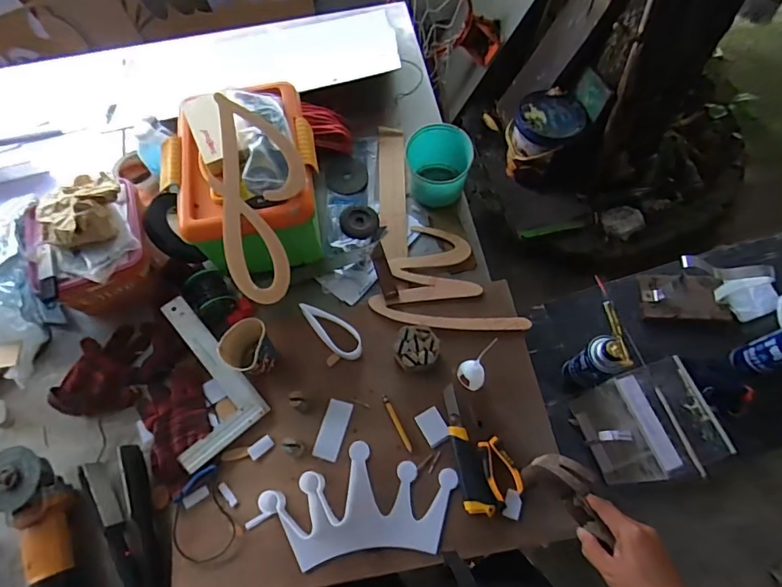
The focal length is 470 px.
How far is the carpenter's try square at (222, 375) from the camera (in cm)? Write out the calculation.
Edges: (162, 306), (255, 424)
Actual size parallel to the image plane ≈ 24.8 cm
Apparent size = √((255 - 162)² + (424 - 306)²) = 150 px
Distance from the camera = focal length × actual size / apparent size = 470 × 24.8 / 150 = 77.7 cm
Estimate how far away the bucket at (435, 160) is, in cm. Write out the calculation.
Edges: (440, 123), (440, 208)
Actual size parallel to the image plane ≈ 16.4 cm
Apparent size = 208 - 123 = 85 px
Distance from the camera = focal length × actual size / apparent size = 470 × 16.4 / 85 = 90.7 cm
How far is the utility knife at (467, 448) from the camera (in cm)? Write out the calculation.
Edges: (444, 389), (491, 516)
Actual size parallel to the image plane ≈ 21.0 cm
Apparent size = √((491 - 444)² + (516 - 389)²) = 135 px
Distance from the camera = focal length × actual size / apparent size = 470 × 21.0 / 135 = 73.1 cm
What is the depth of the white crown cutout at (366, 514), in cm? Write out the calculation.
Edges: (247, 523), (451, 495)
Actual size parallel to the image plane ≈ 30.6 cm
Apparent size = √((451 - 247)² + (523 - 495)²) = 206 px
Distance from the camera = focal length × actual size / apparent size = 470 × 30.6 / 206 = 69.8 cm
